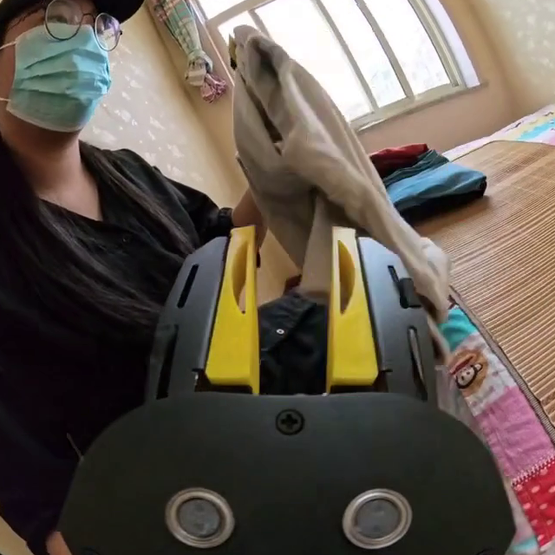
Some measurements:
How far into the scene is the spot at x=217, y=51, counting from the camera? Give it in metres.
1.15 m

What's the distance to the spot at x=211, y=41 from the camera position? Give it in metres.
1.12 m

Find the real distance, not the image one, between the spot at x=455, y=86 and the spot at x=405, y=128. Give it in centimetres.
62 cm

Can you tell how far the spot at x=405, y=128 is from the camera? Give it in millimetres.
1266 mm

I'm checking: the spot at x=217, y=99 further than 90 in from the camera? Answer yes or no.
no

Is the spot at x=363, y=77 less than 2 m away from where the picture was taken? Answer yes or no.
yes

